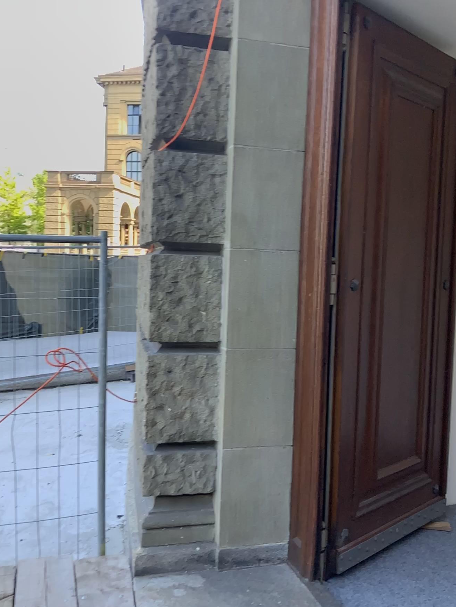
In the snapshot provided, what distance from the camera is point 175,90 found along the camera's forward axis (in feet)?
9.00

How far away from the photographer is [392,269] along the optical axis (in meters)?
3.00

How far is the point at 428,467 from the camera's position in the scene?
11.3ft

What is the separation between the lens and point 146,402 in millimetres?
2826

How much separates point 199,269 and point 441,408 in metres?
1.78

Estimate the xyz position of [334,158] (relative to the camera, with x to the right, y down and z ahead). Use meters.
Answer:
(0.52, -0.71, 2.70)

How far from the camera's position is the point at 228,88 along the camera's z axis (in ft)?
9.07

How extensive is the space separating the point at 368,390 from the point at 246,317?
2.47ft

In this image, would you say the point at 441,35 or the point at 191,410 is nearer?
the point at 191,410

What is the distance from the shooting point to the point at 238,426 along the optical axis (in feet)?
9.39

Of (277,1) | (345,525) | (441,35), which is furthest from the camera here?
(441,35)

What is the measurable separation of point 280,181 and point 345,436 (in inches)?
52.3

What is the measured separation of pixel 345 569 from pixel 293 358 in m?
1.13

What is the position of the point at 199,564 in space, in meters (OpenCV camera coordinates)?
(-0.15, 1.34, 2.89)

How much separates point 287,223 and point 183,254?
1.82 feet

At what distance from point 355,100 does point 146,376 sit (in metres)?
1.72

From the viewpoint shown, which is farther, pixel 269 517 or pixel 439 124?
pixel 439 124

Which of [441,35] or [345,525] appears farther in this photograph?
[441,35]

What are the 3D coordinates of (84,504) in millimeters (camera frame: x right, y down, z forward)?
(-1032, 1446, 4026)

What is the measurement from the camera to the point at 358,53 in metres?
2.67

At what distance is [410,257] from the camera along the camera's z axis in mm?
3135

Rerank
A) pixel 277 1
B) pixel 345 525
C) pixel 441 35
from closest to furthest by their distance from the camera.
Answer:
pixel 277 1
pixel 345 525
pixel 441 35

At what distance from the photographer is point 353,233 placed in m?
2.76
